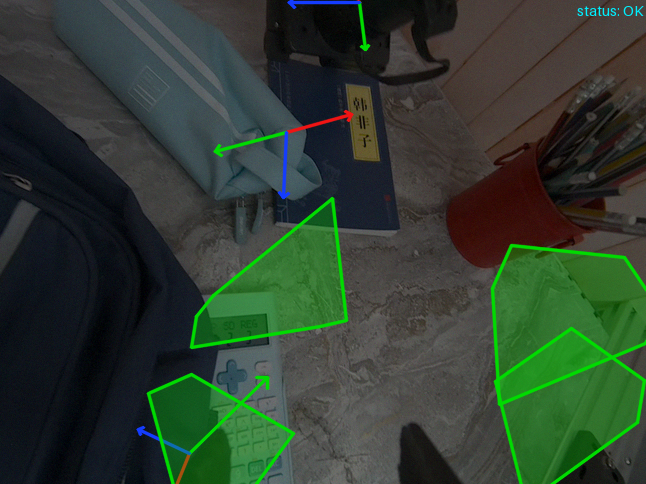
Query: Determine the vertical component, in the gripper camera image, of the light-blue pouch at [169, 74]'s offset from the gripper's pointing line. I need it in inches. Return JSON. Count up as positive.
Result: {"up_in": 2.8}
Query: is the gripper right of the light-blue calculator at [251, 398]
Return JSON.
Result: {"estimate": true}
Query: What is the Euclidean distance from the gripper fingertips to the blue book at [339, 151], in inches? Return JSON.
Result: {"estimate_in": 12.4}
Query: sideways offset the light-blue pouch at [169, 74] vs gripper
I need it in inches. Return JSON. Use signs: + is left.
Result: {"left_in": 4.4}
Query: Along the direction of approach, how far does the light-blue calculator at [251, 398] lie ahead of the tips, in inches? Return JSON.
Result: {"estimate_in": 4.8}
